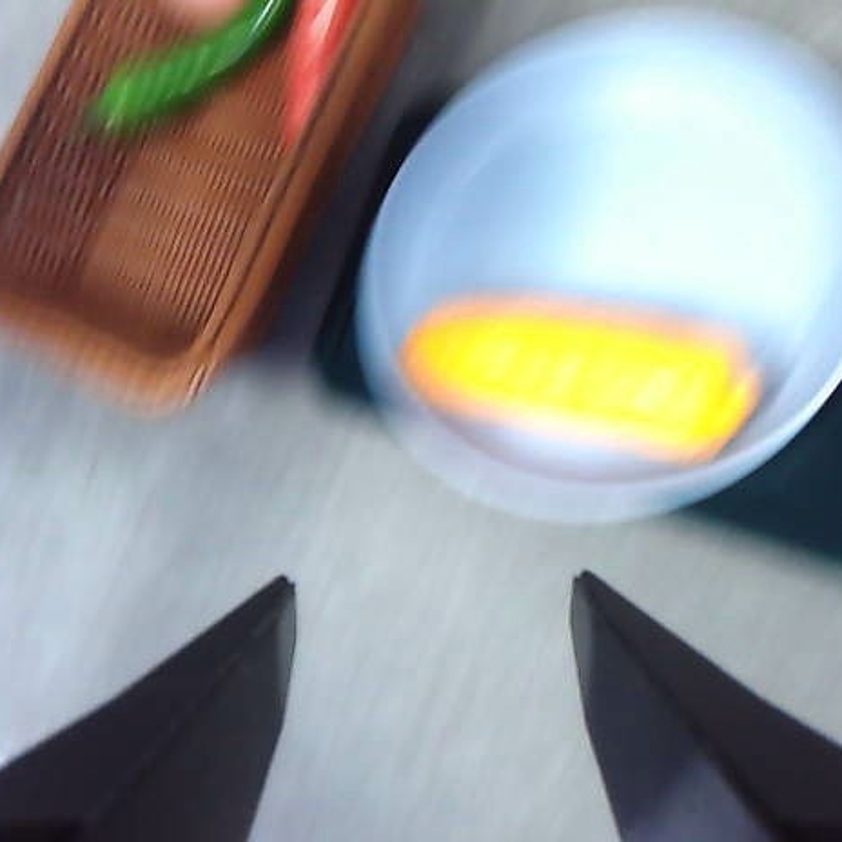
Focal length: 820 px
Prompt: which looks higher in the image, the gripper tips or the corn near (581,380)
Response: the corn near (581,380)

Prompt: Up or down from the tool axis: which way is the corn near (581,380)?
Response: down

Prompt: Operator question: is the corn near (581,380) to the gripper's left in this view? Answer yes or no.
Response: no

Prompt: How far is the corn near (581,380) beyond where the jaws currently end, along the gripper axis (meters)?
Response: 0.170 m

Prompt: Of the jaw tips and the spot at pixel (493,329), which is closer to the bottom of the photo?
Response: the jaw tips

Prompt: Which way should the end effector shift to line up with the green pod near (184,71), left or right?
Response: left

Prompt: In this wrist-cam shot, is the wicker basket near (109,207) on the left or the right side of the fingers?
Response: left

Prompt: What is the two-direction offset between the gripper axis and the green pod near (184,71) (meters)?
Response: left 0.131 m, then up 0.079 m

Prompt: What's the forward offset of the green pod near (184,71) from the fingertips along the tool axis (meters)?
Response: 0.363 m

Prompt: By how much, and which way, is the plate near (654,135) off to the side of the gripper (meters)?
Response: right 0.092 m

